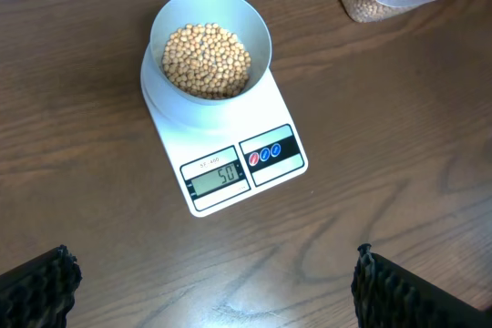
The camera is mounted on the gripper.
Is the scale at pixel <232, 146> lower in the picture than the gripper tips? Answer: no
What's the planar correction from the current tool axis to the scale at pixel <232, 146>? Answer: 1.6 centimetres right, 5.9 centimetres down
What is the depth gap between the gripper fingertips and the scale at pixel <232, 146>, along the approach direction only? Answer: 24.3 centimetres
